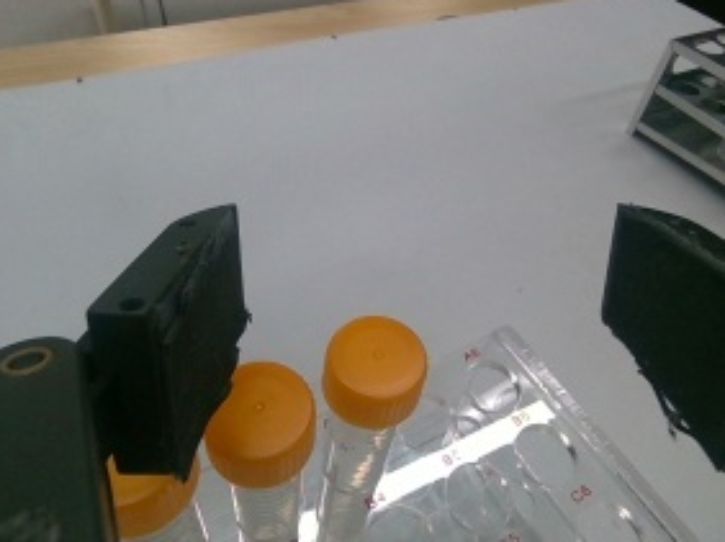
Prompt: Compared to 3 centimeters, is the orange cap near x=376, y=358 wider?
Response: No.

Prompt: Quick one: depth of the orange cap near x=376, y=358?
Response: 11 centimeters.

